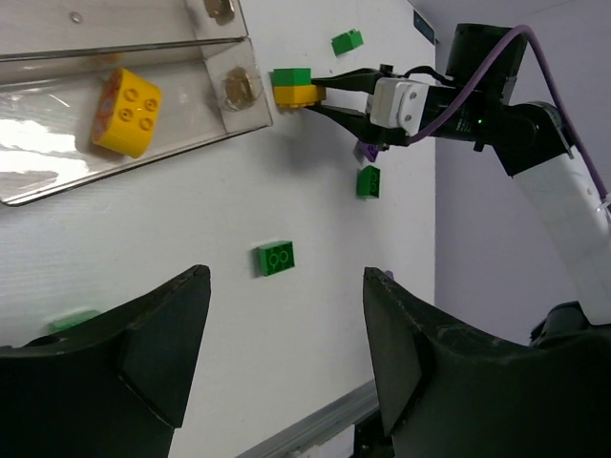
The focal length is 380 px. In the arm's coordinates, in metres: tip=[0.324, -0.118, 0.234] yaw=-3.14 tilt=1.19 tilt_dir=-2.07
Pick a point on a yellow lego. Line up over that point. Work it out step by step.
Yellow lego: at (130, 100)
Going straight down, the gripper lands at: (78, 264)
Error right in the picture ≈ 0.014 m
Error up in the picture ≈ 0.123 m
Picture right, in the arm's axes = (cos(yaw), sin(yaw)) = (cos(-3.14), sin(-3.14)) = (-1.000, -0.002)
Picture up, in the arm's axes = (-sin(yaw), cos(yaw)) = (0.002, -1.000)
Move = error right * picture right + error up * picture up = 0.014 * (-1.000, -0.002) + 0.123 * (0.002, -1.000) = (-0.014, -0.123) m
Target = tip + move = (0.324, -0.118) + (-0.014, -0.123) = (0.310, -0.241) m
Distance to move = sqrt((-0.014)^2 + (-0.123)^2) = 0.124 m
Lined up to begin with (within 0.02 m)? 0.124 >= 0.02, so no
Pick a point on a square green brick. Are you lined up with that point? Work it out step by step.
Square green brick: at (283, 76)
Going straight down, the gripper lands at: (78, 264)
Error right in the picture ≈ 0.201 m
Error up in the picture ≈ 0.217 m
Picture right, in the arm's axes = (cos(yaw), sin(yaw)) = (cos(-3.14), sin(-3.14)) = (-1.000, -0.002)
Picture up, in the arm's axes = (-sin(yaw), cos(yaw)) = (0.002, -1.000)
Move = error right * picture right + error up * picture up = 0.201 * (-1.000, -0.002) + 0.217 * (0.002, -1.000) = (-0.201, -0.217) m
Target = tip + move = (0.324, -0.118) + (-0.201, -0.217) = (0.123, -0.335) m
Distance to move = sqrt((-0.201)^2 + (-0.217)^2) = 0.296 m
Lined up (within 0.02 m)? 0.296 >= 0.02, so no
